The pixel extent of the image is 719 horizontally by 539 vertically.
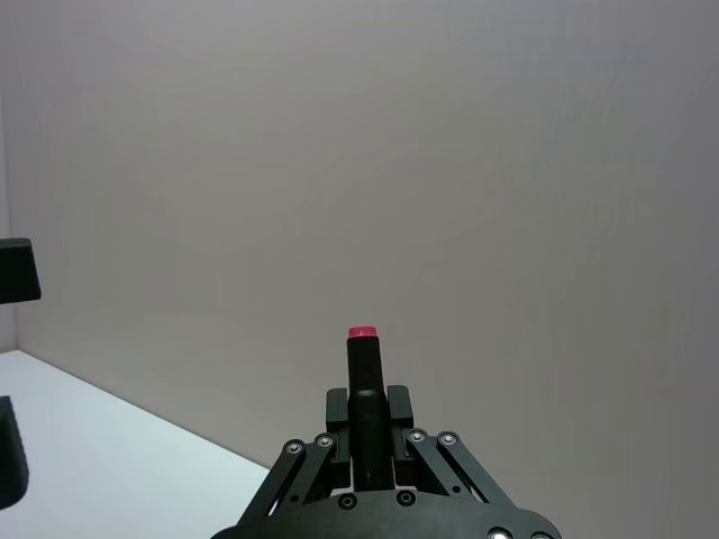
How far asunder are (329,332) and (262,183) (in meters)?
0.17

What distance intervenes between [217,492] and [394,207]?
333 millimetres

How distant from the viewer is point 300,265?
1.438ft

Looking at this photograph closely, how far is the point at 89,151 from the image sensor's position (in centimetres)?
58.0

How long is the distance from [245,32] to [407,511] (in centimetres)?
45.9

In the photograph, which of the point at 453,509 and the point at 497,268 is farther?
the point at 497,268

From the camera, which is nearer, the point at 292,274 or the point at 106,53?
the point at 292,274

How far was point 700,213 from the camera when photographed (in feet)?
0.91

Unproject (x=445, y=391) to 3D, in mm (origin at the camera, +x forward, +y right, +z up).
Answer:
(378, 76, -104)

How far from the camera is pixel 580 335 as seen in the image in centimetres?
32.0

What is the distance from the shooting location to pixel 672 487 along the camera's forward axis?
302 mm

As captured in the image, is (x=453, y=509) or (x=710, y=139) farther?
(x=710, y=139)

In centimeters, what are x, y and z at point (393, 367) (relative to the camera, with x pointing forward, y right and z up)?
(40.0, 3.3, -8.8)

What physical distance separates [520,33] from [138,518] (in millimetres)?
521

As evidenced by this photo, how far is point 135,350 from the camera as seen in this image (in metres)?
0.58

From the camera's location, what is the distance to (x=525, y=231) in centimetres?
33.1

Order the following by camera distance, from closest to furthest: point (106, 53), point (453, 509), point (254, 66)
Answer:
point (453, 509)
point (254, 66)
point (106, 53)

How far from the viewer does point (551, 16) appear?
0.30 meters

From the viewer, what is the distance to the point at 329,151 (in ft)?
1.33

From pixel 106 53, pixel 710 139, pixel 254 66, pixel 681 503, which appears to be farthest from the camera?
pixel 106 53

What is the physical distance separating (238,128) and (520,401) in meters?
0.37

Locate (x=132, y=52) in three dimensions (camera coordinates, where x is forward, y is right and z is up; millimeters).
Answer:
(511, -262, 255)

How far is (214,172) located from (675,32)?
40.9 cm
